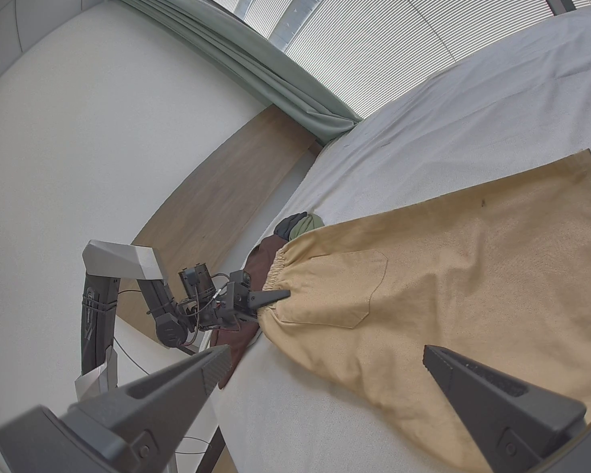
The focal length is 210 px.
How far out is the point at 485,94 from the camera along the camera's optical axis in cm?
29.3

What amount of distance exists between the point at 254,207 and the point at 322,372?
3.192 ft

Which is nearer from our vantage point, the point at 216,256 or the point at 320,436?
the point at 320,436

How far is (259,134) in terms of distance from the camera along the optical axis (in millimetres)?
1202

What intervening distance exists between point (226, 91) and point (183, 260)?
1.08 meters

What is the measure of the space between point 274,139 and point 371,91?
643mm

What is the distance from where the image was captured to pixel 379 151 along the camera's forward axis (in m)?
0.56

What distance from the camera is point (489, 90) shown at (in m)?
0.29

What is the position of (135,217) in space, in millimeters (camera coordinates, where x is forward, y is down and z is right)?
(853, -91, -742)

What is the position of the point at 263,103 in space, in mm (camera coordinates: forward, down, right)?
(1278, -891, -237)

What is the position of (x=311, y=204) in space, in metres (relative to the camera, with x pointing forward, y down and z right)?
(0.706, -0.108, 0.054)

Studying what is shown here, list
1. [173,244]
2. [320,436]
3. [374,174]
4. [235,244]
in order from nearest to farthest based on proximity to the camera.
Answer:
[320,436] → [374,174] → [173,244] → [235,244]

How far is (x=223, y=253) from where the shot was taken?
98.2cm

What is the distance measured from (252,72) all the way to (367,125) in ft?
2.61

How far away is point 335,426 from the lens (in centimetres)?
17.2

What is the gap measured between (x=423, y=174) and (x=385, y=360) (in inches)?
12.53

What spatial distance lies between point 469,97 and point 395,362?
59.1 centimetres

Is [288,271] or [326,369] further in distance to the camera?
[288,271]

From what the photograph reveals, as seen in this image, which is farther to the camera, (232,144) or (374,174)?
(232,144)

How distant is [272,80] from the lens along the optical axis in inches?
42.85

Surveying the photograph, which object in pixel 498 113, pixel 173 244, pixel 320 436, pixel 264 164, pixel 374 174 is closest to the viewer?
pixel 320 436

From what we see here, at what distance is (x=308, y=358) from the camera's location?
23.3cm

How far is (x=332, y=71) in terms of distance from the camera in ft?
3.27
